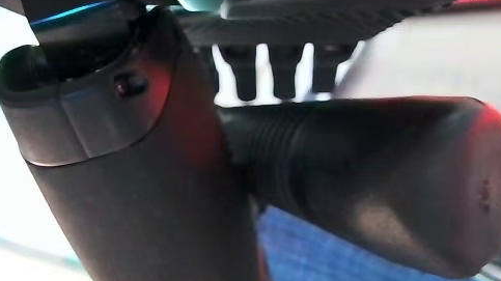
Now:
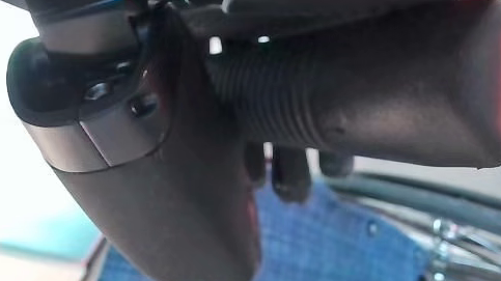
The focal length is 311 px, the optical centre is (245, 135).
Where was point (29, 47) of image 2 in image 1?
on the gripper
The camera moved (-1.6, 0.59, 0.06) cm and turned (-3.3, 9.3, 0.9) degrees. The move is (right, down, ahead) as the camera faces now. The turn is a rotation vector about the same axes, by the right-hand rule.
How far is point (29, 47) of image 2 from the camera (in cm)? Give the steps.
Same point in image 1: it moves with the camera, so can't triangulate
Depth by eye ≈ 6.2 cm
